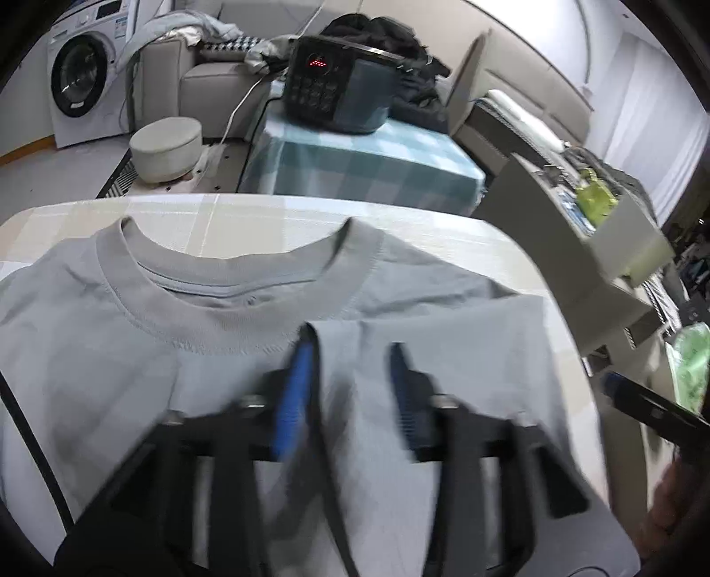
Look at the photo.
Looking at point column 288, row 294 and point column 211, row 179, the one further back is point column 211, row 179.
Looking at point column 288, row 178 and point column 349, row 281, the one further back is point column 288, row 178.
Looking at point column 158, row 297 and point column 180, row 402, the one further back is point column 158, row 297.
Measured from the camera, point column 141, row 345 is 134mm away.
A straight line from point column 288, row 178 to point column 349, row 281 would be 415mm long.
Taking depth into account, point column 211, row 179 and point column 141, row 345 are 1035mm apart.
